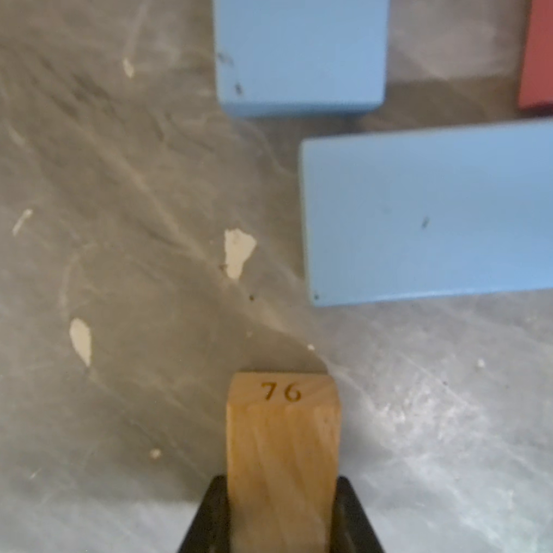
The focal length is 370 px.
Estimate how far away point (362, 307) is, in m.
0.088
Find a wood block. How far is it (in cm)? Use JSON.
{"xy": [283, 408], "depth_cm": 7.4}
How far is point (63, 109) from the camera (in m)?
0.077
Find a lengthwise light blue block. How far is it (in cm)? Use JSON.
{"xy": [482, 208], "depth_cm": 6.7}
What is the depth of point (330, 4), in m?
0.059
